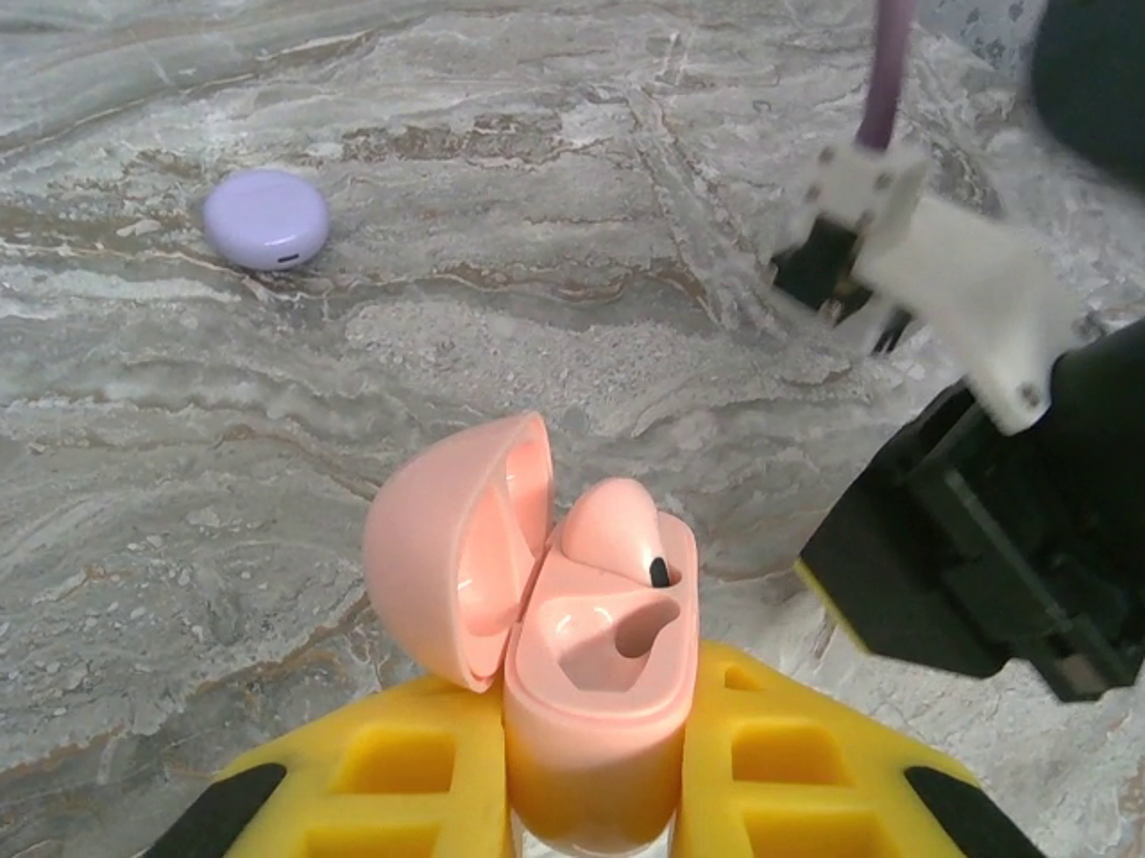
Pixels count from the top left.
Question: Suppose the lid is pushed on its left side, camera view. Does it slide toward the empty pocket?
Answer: yes

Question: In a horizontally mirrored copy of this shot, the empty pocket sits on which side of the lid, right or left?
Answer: left

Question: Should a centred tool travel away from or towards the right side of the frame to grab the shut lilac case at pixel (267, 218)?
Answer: away from

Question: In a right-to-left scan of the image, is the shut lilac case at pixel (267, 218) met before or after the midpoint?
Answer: after

